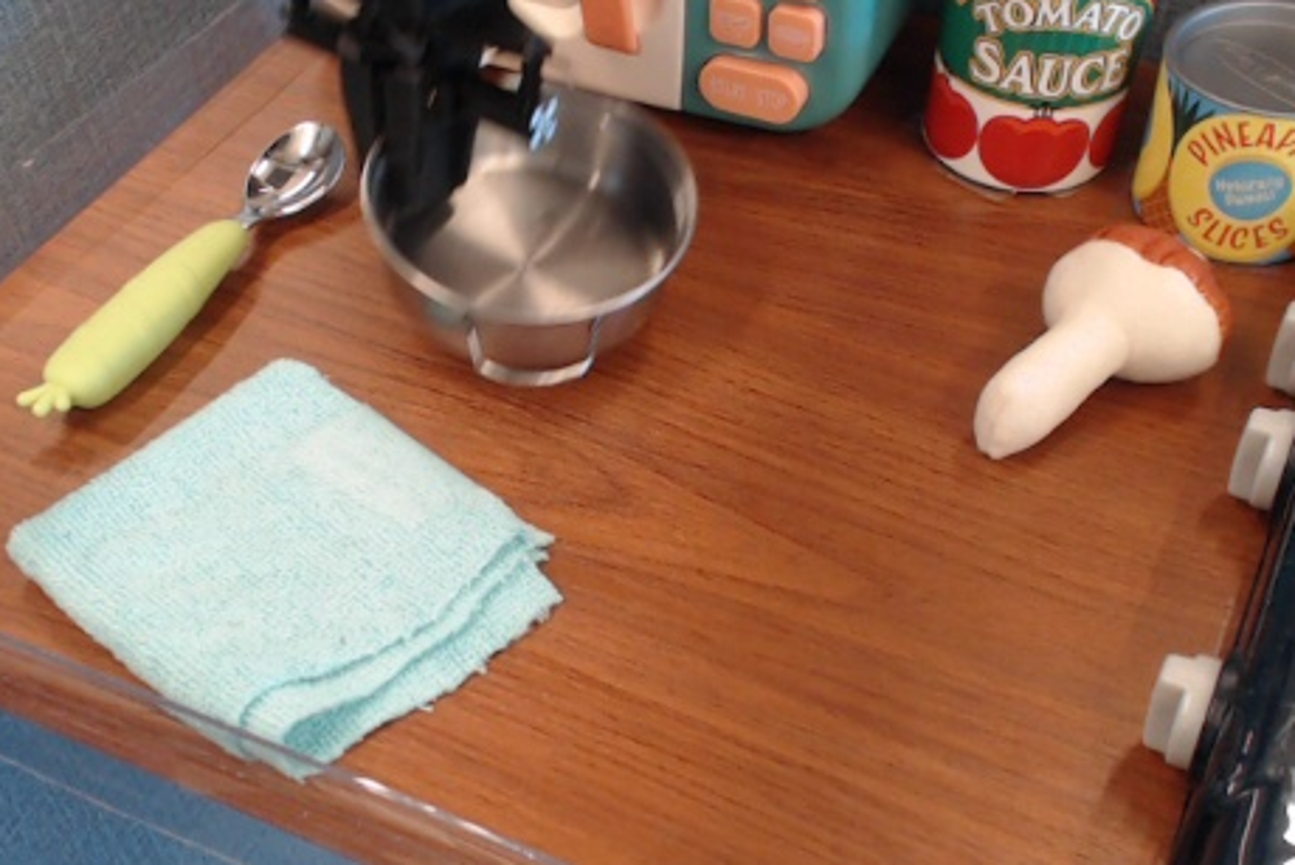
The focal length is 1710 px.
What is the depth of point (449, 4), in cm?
48.8
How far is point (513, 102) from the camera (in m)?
0.485
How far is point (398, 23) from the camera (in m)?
0.486
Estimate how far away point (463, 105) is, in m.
0.497
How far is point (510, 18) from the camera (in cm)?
48.5
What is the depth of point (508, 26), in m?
0.481
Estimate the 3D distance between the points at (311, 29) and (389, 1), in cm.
4.8
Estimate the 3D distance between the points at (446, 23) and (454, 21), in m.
0.003
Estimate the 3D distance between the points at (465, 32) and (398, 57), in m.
0.035
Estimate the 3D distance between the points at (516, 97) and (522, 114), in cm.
0.7
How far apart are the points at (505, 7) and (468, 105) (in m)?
0.030
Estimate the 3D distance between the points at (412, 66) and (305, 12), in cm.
4.8
